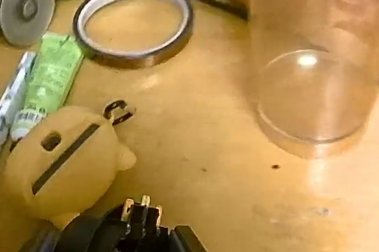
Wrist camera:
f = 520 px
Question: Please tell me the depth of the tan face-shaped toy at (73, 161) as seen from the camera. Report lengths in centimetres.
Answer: Somewhere near 27.8 centimetres.

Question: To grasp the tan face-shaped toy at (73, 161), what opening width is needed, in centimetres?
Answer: 7.0 centimetres or so.

